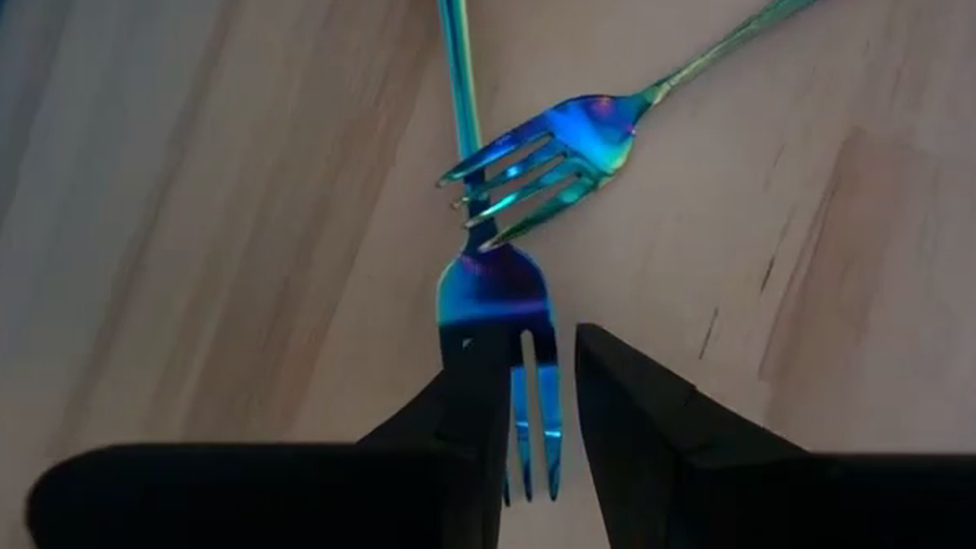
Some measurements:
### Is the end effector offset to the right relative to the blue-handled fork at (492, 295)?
Yep

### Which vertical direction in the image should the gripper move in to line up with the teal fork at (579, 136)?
Up

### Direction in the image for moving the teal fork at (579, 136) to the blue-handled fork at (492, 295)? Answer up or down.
Down

